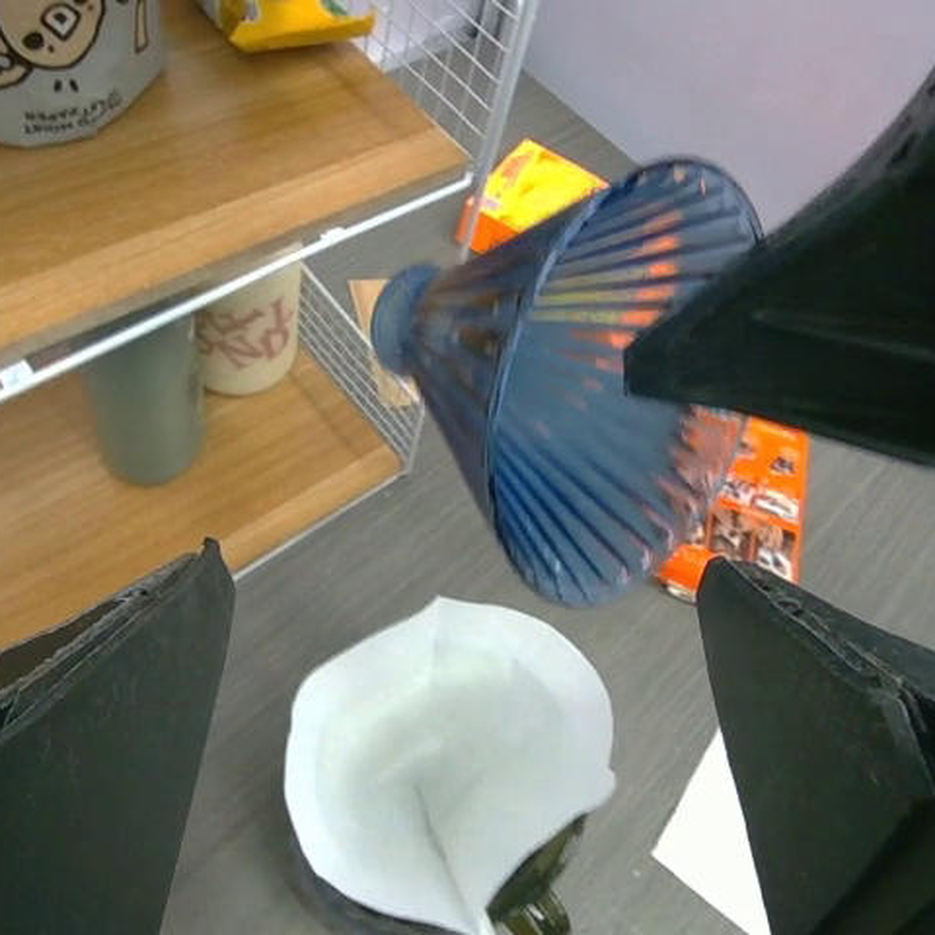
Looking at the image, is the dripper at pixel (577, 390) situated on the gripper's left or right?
The dripper at pixel (577, 390) is positioned to the gripper's right.

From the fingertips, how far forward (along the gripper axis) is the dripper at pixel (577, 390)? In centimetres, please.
Along where the gripper points, the separation between its tips and the dripper at pixel (577, 390) is 7 cm.

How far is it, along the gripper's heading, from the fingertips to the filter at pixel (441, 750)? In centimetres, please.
Along the tool axis, the filter at pixel (441, 750) sits beyond the tool tip by 5 cm.

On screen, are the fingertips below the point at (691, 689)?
No.

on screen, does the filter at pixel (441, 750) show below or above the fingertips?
In the picture, the filter at pixel (441, 750) is below the fingertips.

